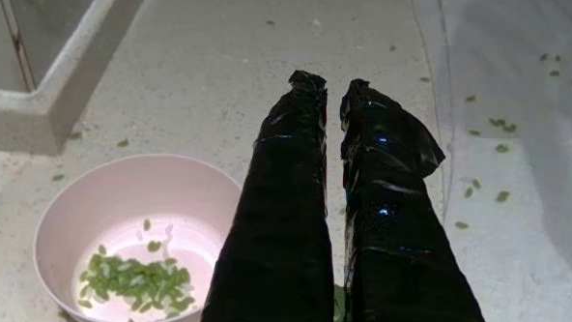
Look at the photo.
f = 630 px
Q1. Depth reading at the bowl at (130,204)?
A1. About 39.4 cm from the camera.

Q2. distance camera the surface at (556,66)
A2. About 53.0 cm.

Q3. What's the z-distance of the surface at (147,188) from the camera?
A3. The camera is 39.0 cm from the surface at (147,188).

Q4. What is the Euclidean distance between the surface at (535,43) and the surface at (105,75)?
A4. About 36.8 cm.

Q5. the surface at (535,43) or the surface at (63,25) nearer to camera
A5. The surface at (63,25), I think.

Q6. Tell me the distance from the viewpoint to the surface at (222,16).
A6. About 57.7 cm from the camera.

